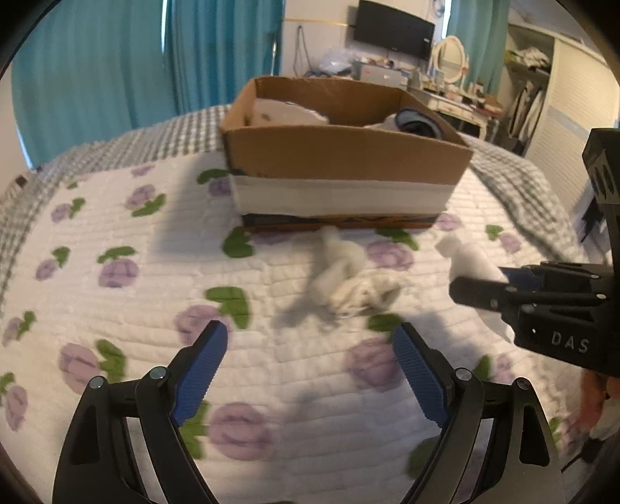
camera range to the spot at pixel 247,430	12.2 cm
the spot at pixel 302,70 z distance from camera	146.8 cm
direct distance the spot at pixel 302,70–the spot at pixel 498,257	198.0 cm
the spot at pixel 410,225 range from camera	22.9 cm
